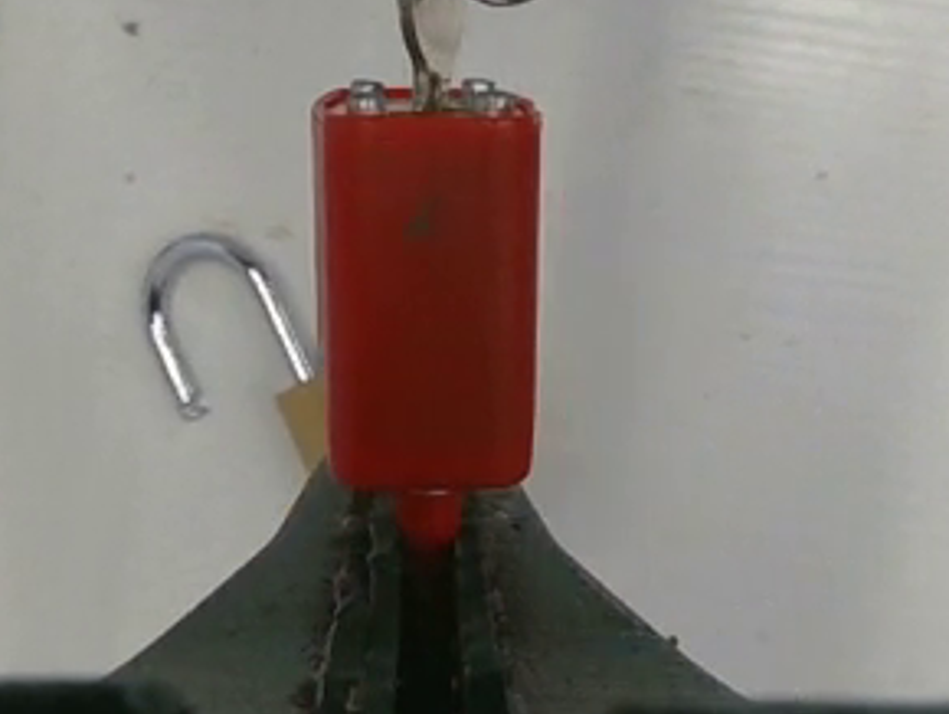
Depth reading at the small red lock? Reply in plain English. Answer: The distance between the lens and the small red lock is 9.8 cm.
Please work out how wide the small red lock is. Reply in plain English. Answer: To fit around the small red lock, the fingers should spread 1.7 cm.
